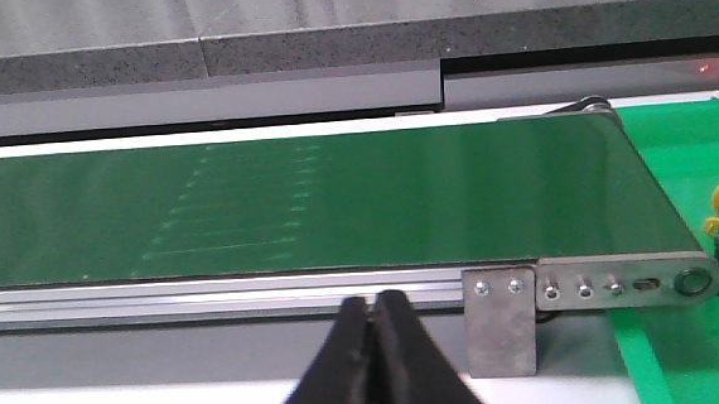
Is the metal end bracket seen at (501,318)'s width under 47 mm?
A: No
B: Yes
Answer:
B
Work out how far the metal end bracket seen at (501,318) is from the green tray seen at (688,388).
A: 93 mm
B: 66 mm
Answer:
A
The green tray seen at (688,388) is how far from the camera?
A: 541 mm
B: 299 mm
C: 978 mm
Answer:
B
